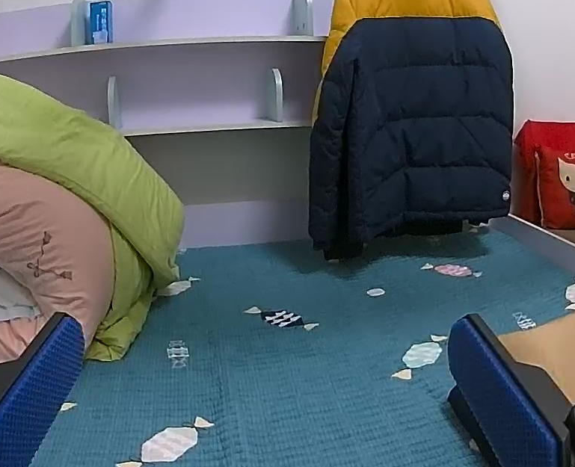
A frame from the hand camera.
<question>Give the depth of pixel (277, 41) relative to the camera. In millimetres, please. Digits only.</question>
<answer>1181</answer>
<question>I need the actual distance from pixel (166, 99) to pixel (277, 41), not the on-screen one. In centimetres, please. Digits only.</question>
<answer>35.9</answer>
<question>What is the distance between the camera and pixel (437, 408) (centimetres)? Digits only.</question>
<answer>71.8</answer>
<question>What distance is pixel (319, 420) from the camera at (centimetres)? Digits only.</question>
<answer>71.7</answer>
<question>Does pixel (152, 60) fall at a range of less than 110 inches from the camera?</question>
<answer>Yep</answer>
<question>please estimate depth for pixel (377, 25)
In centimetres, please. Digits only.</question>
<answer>102.3</answer>
